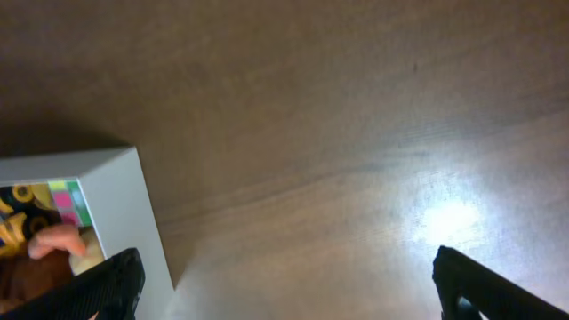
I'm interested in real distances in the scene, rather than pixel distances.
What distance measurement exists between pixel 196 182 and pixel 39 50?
0.652 ft

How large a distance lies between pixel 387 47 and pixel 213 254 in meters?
0.295

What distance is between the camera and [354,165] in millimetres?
309

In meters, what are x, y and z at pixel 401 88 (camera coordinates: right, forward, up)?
(0.118, 0.285, 0.070)

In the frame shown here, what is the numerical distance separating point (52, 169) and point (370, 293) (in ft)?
1.201

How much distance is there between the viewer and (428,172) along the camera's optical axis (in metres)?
0.310

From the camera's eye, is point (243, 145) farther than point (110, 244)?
Yes

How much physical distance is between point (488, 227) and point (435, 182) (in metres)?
0.089

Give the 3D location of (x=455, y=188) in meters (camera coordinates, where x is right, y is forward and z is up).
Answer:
(0.191, 0.315, -0.033)

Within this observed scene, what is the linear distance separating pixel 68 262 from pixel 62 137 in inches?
5.20

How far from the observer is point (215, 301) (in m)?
0.366

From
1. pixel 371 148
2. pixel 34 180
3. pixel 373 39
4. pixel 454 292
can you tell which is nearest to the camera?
pixel 454 292

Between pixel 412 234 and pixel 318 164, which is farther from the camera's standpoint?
pixel 412 234

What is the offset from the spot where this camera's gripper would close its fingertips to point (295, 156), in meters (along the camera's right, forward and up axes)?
(0.015, 0.213, 0.037)

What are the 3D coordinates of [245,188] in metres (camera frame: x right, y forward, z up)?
(-0.040, 0.319, -0.033)

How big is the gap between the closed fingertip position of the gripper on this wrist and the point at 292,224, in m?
0.240

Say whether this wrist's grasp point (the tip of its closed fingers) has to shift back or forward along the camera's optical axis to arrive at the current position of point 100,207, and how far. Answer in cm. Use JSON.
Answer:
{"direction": "forward", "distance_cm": 14.7}

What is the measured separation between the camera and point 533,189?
31.4cm

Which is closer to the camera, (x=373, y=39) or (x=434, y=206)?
(x=373, y=39)

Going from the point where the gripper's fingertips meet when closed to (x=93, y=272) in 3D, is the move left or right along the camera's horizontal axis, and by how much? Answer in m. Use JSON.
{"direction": "left", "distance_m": 0.050}

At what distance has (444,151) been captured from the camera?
30.3 cm

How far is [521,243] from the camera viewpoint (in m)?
0.334

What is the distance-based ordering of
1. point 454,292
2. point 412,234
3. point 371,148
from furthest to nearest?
point 412,234 → point 371,148 → point 454,292

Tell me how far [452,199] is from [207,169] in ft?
0.895

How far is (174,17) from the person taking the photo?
26.9 centimetres

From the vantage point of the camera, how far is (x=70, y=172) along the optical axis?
239 millimetres

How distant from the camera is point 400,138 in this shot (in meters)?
0.299
